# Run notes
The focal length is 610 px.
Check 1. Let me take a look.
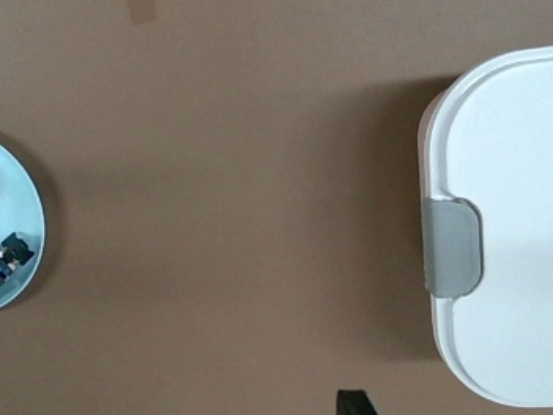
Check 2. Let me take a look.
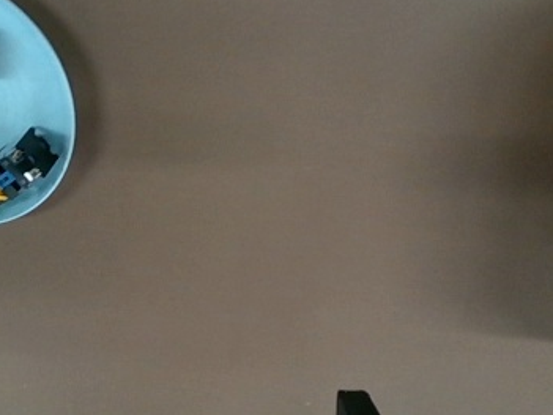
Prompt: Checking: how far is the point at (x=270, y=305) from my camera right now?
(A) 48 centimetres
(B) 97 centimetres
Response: A

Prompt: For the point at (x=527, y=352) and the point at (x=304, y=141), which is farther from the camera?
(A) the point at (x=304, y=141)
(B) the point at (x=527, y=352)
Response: B

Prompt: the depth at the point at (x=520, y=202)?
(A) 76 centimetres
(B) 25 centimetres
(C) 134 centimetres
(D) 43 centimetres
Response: D

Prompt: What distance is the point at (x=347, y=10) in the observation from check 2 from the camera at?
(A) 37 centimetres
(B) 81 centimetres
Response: A

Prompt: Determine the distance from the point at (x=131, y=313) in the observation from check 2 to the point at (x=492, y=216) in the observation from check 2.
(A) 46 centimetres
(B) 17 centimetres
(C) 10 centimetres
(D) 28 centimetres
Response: D

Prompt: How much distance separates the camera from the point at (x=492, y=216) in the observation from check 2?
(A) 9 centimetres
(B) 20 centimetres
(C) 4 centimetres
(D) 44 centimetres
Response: D

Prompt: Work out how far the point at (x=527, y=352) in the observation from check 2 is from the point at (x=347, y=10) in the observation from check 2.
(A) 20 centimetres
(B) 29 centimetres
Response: B

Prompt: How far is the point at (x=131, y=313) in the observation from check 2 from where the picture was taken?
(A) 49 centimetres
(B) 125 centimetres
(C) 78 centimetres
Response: A

